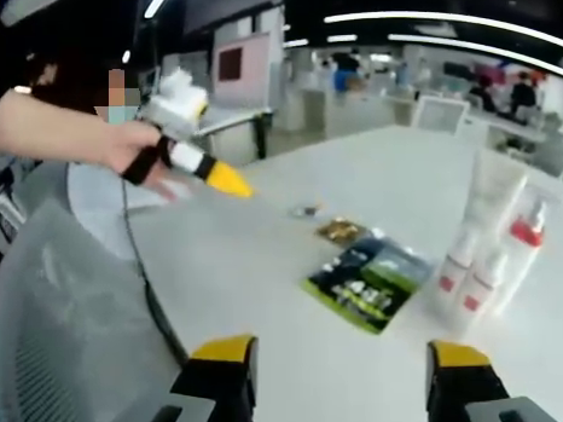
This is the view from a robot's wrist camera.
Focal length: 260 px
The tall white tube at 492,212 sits 0.181 metres from the camera.
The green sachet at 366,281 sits 0.295 metres from the camera.
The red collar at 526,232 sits 0.154 metres from the camera.
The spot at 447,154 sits 0.724 metres from the camera.
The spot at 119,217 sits 0.520 metres from the camera.
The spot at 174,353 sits 0.235 metres from the camera.
